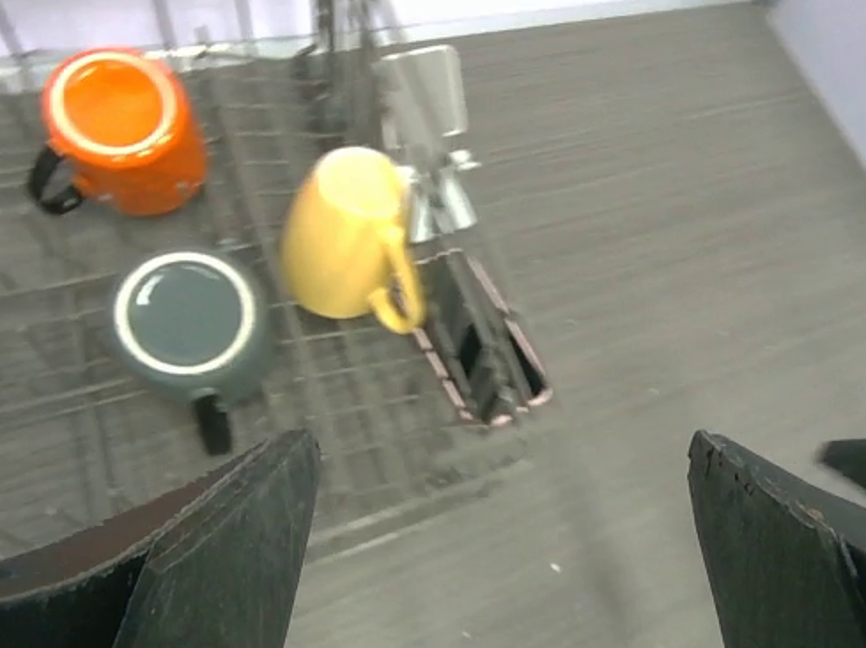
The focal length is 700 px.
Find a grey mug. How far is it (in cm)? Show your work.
Location: (190, 319)
Edge pixels: (154, 385), (255, 289)
Apparent span = √((255 − 154)² + (385 − 289)²) = 139 px
Actual span ≈ 7.6 cm
Distance from the camera = focal length × actual span / apparent span = 700 × 7.6 / 139 = 38.3 cm
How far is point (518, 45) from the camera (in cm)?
71.7
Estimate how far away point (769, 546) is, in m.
0.104
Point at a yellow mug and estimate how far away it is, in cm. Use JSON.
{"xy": [349, 236], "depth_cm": 42.7}
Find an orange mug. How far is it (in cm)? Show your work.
Location: (119, 126)
Edge pixels: (117, 207), (124, 48)
Apparent span = √((124 − 117)² + (207 − 48)²) = 159 px
Actual span ≈ 10.6 cm
Distance from the camera = focal length × actual span / apparent span = 700 × 10.6 / 159 = 46.7 cm
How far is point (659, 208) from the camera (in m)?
0.675
